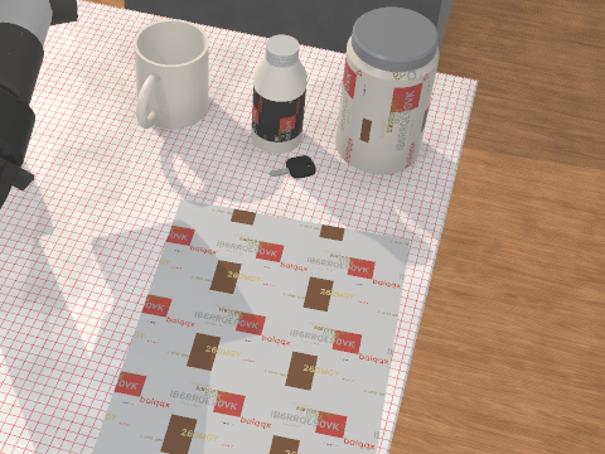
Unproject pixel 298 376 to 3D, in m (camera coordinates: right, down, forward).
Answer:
(-0.003, 0.120, 0.881)

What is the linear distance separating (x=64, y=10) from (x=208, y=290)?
271 millimetres

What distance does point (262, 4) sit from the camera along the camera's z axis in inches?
82.42

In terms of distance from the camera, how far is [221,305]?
3.028 ft

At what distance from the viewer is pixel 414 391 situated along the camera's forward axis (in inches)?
72.34

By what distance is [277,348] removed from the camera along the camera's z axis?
2.945 feet

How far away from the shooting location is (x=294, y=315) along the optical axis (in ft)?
3.02

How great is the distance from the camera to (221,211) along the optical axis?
99.5cm

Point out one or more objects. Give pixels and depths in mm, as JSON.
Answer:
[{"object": "bottle", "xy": [279, 97], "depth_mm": 998}, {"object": "jar", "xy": [386, 90], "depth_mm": 957}]

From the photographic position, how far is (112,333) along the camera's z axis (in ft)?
2.94

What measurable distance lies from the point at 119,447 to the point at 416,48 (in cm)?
41.4

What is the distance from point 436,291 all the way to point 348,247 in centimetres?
103.2

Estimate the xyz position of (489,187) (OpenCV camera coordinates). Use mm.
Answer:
(361, -76, 2168)

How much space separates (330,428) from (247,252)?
0.19 metres

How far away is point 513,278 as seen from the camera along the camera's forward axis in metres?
2.02
